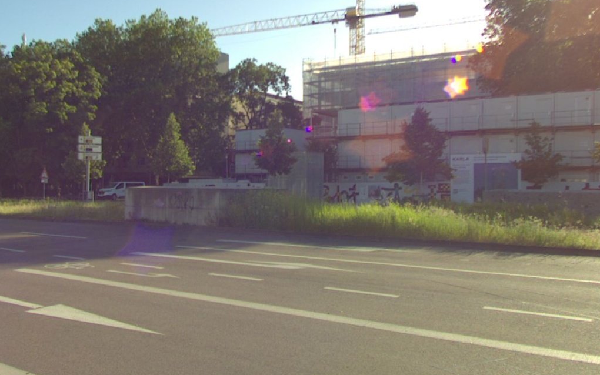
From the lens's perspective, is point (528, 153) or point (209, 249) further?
point (528, 153)

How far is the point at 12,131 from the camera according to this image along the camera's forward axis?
65.5m

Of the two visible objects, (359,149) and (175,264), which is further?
(359,149)

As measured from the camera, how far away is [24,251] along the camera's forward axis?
470 inches

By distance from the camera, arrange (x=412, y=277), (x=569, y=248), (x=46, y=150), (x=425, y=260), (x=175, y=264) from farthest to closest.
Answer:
(x=46, y=150), (x=569, y=248), (x=425, y=260), (x=175, y=264), (x=412, y=277)

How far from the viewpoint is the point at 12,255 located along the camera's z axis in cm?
1107

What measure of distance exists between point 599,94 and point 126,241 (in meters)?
41.4

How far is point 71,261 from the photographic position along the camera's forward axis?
10.5 m

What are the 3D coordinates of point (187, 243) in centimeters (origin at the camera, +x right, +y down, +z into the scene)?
(-262, 128, 1344)

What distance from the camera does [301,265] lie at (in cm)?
1000

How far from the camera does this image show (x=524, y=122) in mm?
48250

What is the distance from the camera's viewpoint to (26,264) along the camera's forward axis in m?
9.93

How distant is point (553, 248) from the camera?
12.0 meters

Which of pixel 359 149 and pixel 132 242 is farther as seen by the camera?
pixel 359 149

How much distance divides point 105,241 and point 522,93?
51.0 m

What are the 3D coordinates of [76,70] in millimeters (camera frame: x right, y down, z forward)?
(-26117, -13308, 65260)

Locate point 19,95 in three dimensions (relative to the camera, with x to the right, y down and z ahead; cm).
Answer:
(-2856, -916, 5596)

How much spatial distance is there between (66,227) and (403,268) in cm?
1215

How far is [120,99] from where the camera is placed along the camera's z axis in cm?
6846

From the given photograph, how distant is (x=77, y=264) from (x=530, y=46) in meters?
56.8

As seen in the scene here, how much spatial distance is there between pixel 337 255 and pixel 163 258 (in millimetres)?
3305

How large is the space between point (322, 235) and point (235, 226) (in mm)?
2822

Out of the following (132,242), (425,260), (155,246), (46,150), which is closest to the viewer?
(425,260)
